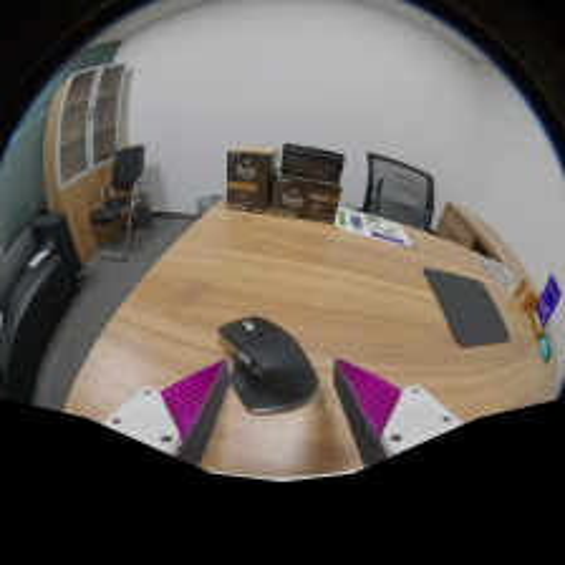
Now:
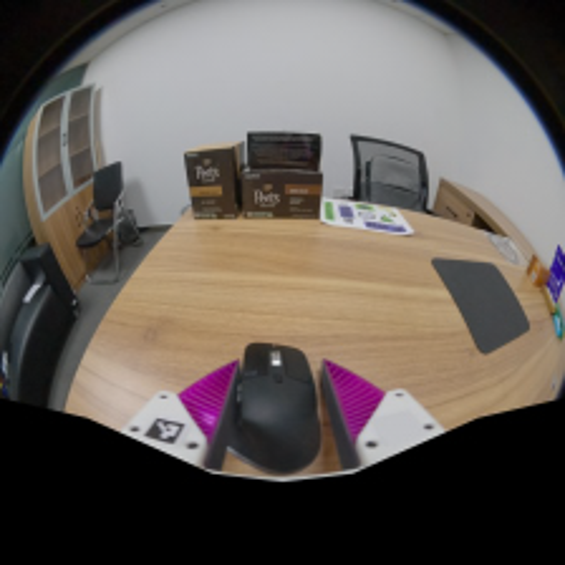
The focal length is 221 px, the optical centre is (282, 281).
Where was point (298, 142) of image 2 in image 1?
[325, 158]
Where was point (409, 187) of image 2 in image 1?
[415, 207]
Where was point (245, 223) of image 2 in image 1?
[272, 218]
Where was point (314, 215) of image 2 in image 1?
[329, 220]
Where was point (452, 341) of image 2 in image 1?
[433, 331]
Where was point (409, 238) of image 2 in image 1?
[407, 249]
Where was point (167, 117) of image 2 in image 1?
[196, 109]
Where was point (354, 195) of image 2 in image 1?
[364, 208]
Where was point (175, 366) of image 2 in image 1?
[214, 319]
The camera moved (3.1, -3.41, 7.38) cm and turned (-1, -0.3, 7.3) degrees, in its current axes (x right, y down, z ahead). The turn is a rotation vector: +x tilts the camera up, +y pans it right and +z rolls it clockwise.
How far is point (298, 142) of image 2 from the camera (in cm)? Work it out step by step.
Match in image 1: (325, 158)
Lens distortion: too large to triangulate
Depth by eye ≈ 32.7 cm
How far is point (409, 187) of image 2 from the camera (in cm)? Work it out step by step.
Match in image 1: (415, 207)
Lens distortion: too large to triangulate
Depth by eye ≈ 79.1 cm
